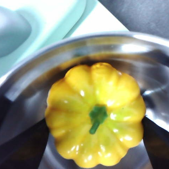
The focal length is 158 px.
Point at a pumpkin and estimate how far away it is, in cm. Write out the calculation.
Pixel: (97, 114)
Endpoints: (45, 119), (145, 110)
Apparent span = √((145 - 45)² + (119 - 110)²) = 100 px
Real span ≈ 6.5 cm
Distance = focal length · real span / apparent span = 158 · 6.5 / 100 = 10.3 cm
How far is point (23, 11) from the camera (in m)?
0.122
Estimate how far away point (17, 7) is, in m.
0.122
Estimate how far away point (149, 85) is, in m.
0.140
